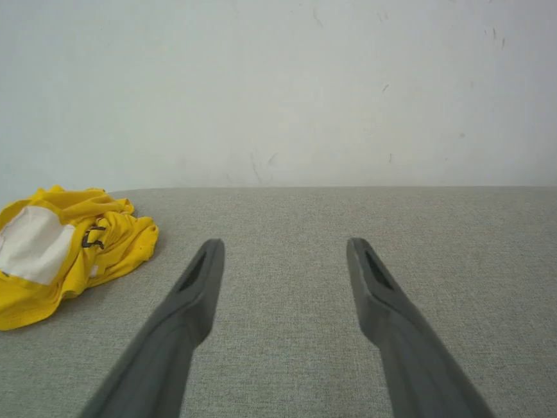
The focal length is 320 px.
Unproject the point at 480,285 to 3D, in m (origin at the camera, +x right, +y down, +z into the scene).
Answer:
(0.184, 0.070, 0.277)

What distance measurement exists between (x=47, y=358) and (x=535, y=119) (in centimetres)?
74.8

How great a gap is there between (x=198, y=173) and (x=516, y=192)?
55.3 centimetres

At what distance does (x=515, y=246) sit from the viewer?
0.32 metres

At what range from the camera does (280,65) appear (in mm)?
524

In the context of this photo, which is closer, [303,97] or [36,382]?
[36,382]

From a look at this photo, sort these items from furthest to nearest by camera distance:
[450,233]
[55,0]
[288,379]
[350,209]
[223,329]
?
[55,0] → [350,209] → [450,233] → [223,329] → [288,379]

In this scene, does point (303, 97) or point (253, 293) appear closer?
point (253, 293)

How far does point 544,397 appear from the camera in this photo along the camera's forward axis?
7.82 inches

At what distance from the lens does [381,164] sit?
60.4 cm

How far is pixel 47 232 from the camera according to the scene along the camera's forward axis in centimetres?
28.1

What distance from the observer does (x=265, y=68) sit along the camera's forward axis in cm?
52.9

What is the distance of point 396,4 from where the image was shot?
45.8 cm

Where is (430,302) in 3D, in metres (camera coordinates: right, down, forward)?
(0.130, 0.080, 0.265)

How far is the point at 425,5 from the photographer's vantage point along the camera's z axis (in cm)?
45.4

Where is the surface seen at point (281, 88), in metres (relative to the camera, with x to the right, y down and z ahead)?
(0.005, -0.207, 0.545)

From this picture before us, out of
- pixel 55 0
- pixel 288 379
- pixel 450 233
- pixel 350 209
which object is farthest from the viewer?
pixel 55 0

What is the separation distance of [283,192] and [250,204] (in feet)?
0.18

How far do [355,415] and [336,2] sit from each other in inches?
20.45

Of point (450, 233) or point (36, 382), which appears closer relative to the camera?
point (36, 382)

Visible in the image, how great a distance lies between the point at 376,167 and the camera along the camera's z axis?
60.8 centimetres

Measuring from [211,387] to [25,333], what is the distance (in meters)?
0.18

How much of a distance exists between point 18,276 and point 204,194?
256 mm
